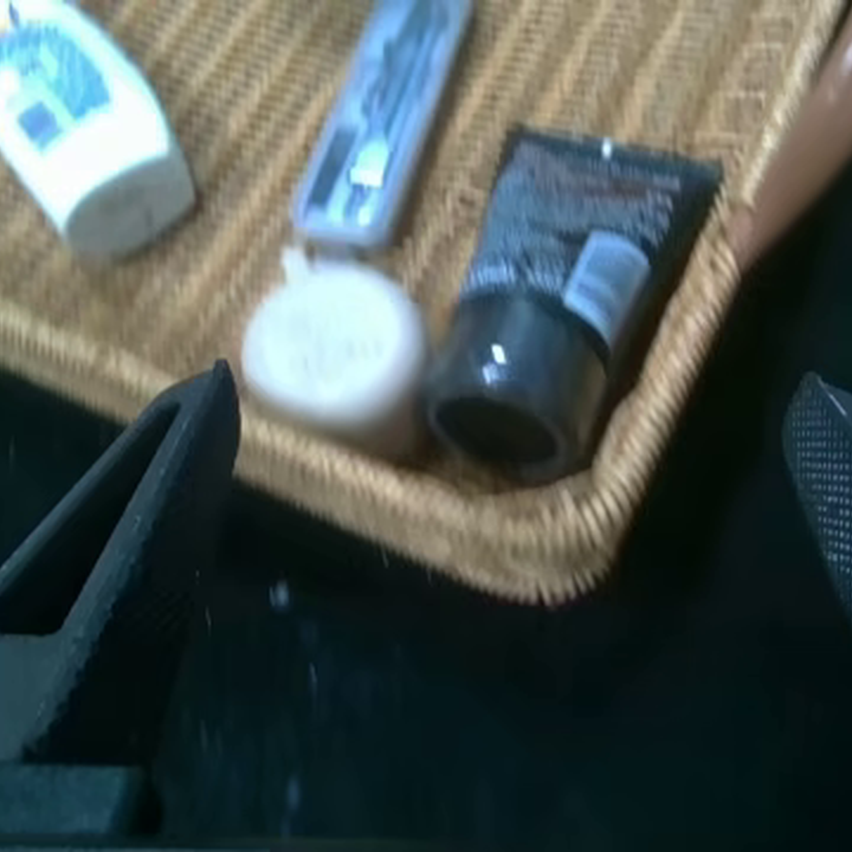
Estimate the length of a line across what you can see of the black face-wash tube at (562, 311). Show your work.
Physical size ≈ 9.6 cm
Edge pixels: (507, 473), (619, 146)
Size in the image = √((619 − 507)² + (473 − 146)²) = 346 px
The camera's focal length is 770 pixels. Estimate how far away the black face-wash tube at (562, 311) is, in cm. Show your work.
Depth = focal length × physical size / size in the image = 770 × 9.6 / 346 = 21.4 cm
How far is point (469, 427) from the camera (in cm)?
20.8
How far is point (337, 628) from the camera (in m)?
0.231
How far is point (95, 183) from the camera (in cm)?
25.0
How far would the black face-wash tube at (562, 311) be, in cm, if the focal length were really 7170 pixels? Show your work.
Depth = focal length × physical size / size in the image = 7170 × 9.6 / 346 = 198.9 cm
